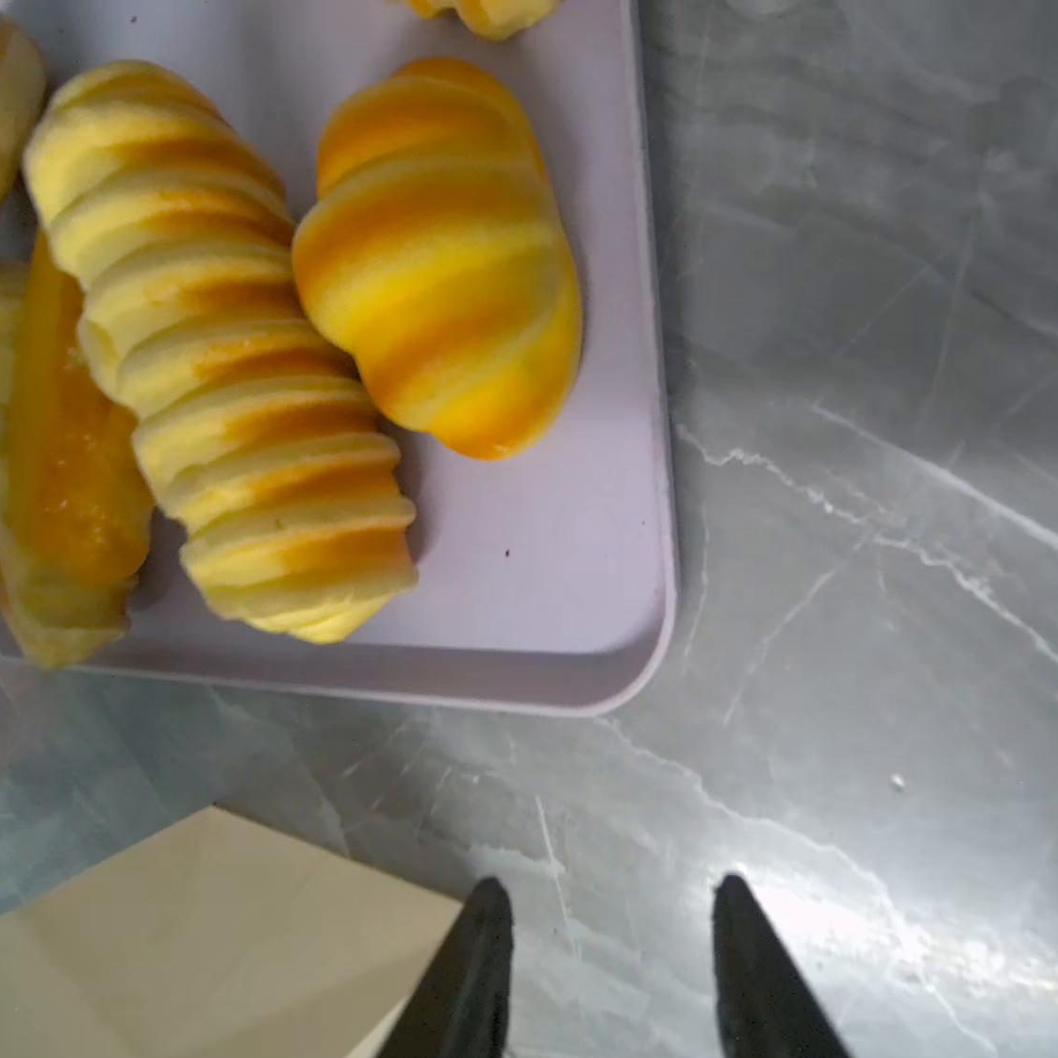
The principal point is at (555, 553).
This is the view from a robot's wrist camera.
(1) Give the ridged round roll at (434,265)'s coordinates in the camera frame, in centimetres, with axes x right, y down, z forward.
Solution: (-3.9, -6.1, 14.7)
